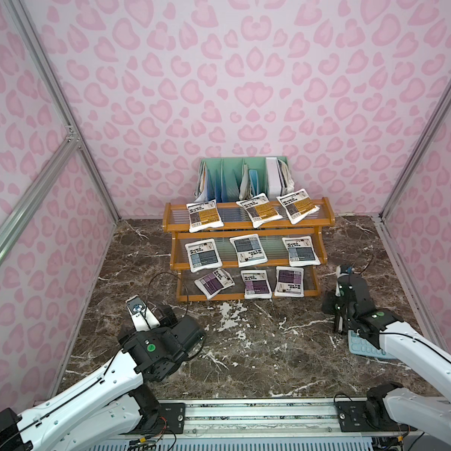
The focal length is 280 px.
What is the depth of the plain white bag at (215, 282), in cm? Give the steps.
Real size ~ 11.4 cm
Opposite edges: (201, 289), (229, 274)
Apparent size = sqrt((229 - 201)**2 + (289 - 274)**2) = 32 px
Depth = focal length * real size / apparent size = 280 * 11.4 / 32 = 99.8 cm
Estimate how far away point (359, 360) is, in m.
0.849
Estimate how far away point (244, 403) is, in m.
0.782
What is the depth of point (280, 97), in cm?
90.7
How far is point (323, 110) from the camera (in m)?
0.935
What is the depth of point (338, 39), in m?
0.788
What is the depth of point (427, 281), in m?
1.025
